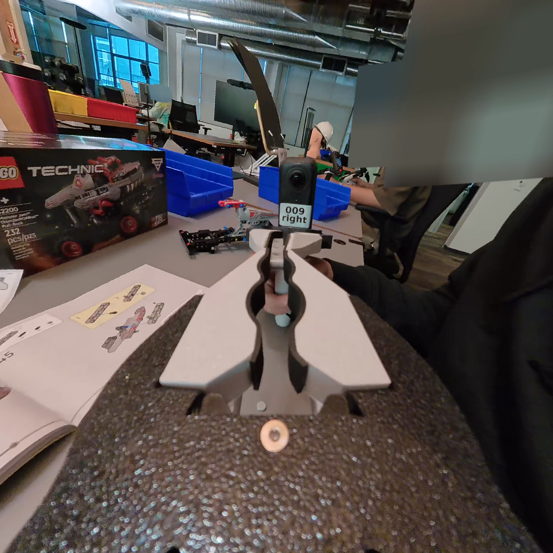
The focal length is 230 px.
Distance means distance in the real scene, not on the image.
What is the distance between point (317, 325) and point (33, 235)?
1.182 feet

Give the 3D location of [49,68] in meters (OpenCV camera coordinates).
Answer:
(-1.655, -1.519, 1.693)

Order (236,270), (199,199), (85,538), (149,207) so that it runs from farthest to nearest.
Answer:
1. (199,199)
2. (149,207)
3. (236,270)
4. (85,538)

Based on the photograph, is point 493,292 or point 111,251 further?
point 111,251

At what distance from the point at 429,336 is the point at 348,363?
11.10 inches

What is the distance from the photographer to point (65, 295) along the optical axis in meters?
0.268

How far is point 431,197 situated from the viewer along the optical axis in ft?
3.628

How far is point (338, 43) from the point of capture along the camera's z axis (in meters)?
4.718

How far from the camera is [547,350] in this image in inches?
6.80

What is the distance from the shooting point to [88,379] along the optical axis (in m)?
0.193

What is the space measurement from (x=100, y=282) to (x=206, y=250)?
0.169 metres

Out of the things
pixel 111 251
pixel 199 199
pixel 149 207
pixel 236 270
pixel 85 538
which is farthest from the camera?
pixel 199 199

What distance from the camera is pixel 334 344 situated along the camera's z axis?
76 mm

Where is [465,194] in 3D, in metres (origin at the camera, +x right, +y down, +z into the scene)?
(3.606, -1.567, 4.438)

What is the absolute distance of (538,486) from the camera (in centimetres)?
15.1

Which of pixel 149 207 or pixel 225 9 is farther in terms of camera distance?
pixel 225 9

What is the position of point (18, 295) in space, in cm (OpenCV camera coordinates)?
(-28.4, 2.0, 25.5)

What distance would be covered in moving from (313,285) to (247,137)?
4942 mm

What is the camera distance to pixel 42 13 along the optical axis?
4749mm

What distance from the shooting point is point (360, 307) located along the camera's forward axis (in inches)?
3.58

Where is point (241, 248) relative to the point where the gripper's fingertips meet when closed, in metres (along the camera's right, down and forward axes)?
(-0.071, -0.043, 0.317)

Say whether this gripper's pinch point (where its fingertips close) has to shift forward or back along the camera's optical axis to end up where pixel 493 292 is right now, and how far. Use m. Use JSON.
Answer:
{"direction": "forward", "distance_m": 0.070}

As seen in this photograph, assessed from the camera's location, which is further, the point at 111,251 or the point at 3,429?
the point at 111,251

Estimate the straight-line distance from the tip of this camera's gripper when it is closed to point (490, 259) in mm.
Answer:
242

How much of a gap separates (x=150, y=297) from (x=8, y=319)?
0.124 meters

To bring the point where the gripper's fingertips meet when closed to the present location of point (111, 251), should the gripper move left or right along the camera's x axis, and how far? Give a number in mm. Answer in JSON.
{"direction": "left", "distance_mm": 258}

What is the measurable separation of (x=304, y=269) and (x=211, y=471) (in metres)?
0.085
